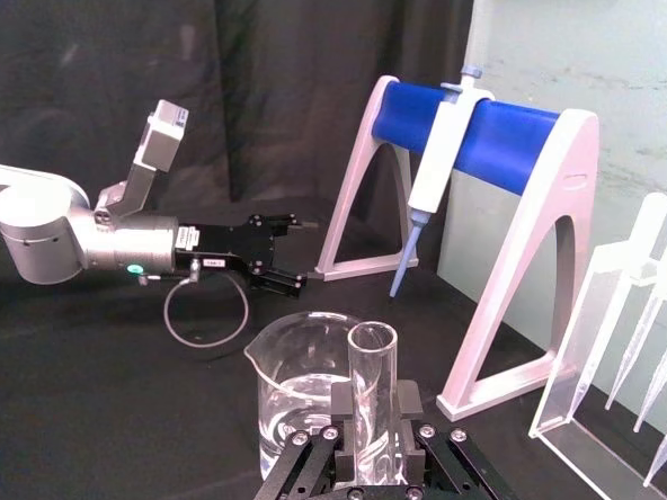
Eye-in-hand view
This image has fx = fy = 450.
Point (312,321) appears at a camera distance of 34 centimeters.
Point (382,293) appears at a camera distance of 62 centimeters.
Point (193,32) appears at a camera distance of 74 centimeters.
Point (630,127) appears at a camera distance of 66 centimeters.
Point (425,304) appears at a camera distance of 60 centimeters.
Point (533,454) appears at a camera distance of 38 centimeters.
Point (382,293) and point (425,304) are 6 centimeters apart.
